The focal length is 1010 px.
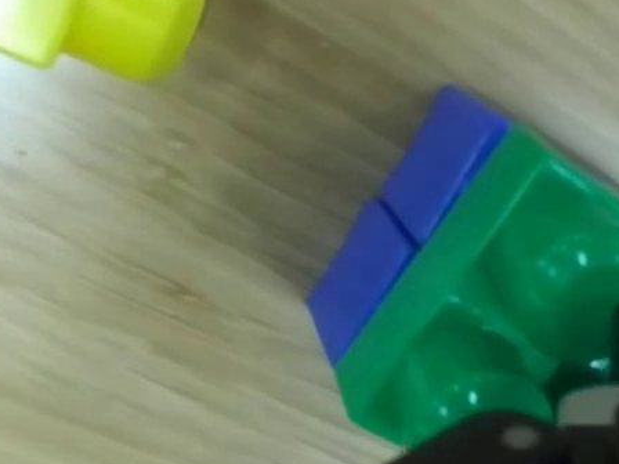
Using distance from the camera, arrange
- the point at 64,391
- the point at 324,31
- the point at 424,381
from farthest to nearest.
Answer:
the point at 64,391 → the point at 324,31 → the point at 424,381

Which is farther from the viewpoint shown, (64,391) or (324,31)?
(64,391)

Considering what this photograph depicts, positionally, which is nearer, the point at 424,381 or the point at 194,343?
the point at 424,381

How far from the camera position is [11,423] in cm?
25.2

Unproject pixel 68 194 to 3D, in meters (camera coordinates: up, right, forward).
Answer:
(0.008, -0.051, 0.235)

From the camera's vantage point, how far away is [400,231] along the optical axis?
0.213m

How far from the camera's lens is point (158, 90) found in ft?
0.754

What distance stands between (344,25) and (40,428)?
0.118m

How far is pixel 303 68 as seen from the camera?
0.232 meters

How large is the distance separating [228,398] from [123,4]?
10.4 cm

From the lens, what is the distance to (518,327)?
0.179 metres

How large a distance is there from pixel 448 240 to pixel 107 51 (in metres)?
0.073

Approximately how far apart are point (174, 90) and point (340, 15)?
1.56 inches

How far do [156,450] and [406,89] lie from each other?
0.354ft

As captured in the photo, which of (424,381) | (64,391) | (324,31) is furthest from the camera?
(64,391)

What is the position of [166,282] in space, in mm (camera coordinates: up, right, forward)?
(-12, -32, 245)

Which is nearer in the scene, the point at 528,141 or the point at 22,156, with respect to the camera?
the point at 528,141

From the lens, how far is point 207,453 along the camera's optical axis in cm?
26.1

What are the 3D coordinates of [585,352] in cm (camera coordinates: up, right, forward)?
(-2.2, 4.9, 17.5)

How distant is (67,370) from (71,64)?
0.235 feet

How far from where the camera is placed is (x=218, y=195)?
23.9 cm

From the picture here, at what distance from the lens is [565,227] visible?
0.572ft

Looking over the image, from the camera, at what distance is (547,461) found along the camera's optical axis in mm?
113
